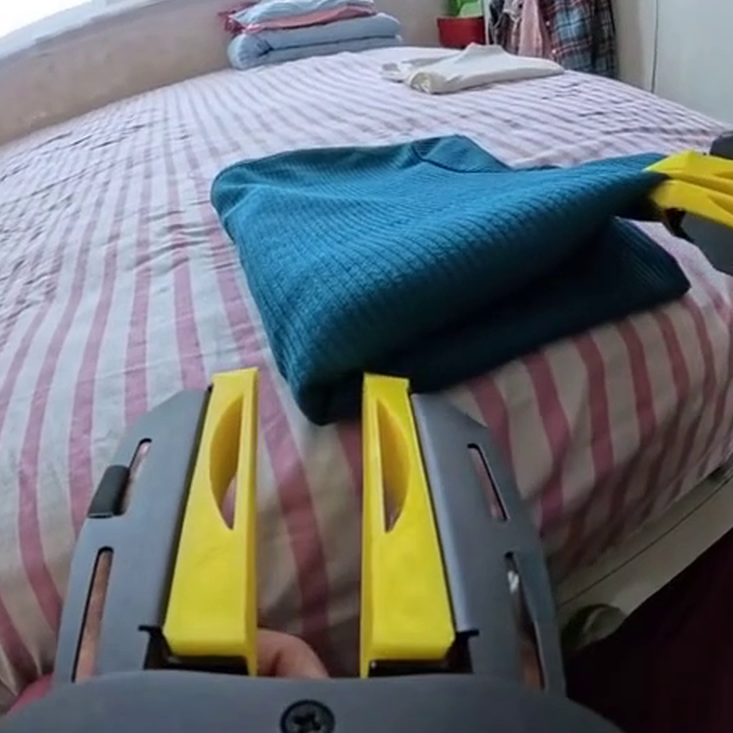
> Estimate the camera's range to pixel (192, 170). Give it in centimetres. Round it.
Maybe 81 centimetres.
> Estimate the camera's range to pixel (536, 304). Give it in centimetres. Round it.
Close to 34 centimetres.
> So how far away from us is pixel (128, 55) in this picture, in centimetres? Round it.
I'd say 217 centimetres.
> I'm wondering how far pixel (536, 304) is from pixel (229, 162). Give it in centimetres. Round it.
roughly 72 centimetres
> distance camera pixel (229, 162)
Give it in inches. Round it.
Approximately 32 inches.
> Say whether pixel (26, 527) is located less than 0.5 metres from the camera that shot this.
yes
